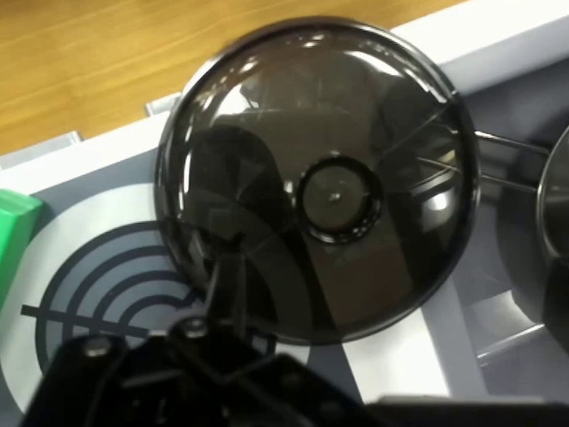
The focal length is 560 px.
Prompt: Should the camera swing left or right to carry the green block near <3, 214> away from the centre of the view?
Response: Right

Prompt: If the green block near <3, 214> and the lid swapped places, on which side of the lid would the green block near <3, 214> then be in the image, right or left?
Response: Right

